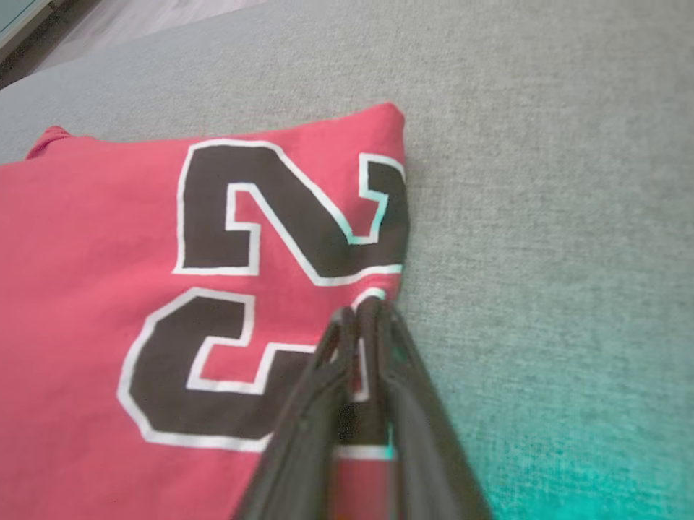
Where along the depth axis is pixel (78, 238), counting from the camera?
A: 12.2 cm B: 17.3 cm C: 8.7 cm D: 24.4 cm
A

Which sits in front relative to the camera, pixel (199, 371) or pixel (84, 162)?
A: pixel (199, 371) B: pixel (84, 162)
A

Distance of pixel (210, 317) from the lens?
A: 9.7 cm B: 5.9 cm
A

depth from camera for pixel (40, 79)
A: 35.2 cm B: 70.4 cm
A

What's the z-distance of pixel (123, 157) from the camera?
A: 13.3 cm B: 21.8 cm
A

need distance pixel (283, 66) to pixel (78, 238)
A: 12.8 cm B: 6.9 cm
A

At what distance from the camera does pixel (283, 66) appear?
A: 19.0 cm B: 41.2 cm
A

